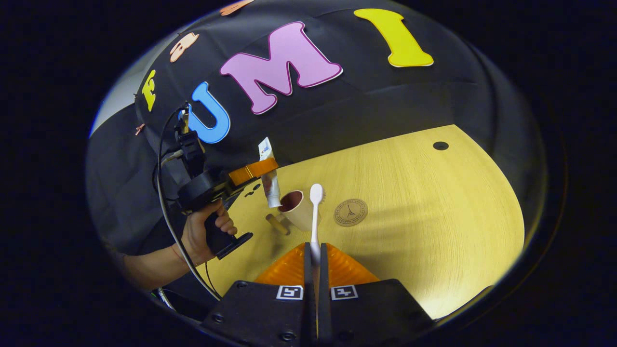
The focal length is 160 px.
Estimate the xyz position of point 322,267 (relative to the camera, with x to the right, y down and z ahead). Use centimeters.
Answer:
(0.9, 7.2, 9.3)

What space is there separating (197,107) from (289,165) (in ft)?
1.875

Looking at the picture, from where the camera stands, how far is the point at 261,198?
0.668 metres

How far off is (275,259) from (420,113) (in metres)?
0.711

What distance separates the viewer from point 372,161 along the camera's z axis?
487 millimetres

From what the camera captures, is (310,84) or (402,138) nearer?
(310,84)

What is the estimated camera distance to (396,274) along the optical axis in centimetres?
19.1

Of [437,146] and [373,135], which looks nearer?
[437,146]

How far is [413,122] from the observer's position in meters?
0.446

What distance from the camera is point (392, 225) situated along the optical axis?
0.922 feet

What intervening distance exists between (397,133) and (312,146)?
36.2 cm

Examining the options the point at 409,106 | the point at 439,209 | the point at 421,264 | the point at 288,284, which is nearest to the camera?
the point at 288,284

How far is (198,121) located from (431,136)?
0.977 metres

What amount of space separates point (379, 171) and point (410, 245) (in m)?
0.272

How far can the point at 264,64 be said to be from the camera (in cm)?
35.3

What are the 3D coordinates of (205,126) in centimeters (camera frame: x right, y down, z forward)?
(-49.7, -27.9, 58.2)

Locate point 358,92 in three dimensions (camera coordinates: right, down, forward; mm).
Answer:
(160, -316, 415)

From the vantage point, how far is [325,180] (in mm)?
542

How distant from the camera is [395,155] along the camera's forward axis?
0.444m

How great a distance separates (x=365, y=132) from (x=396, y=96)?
0.204m

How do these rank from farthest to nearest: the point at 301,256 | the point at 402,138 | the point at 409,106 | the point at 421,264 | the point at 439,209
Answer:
the point at 402,138
the point at 409,106
the point at 439,209
the point at 421,264
the point at 301,256

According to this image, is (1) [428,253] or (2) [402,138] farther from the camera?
(2) [402,138]

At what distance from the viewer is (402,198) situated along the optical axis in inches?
12.46
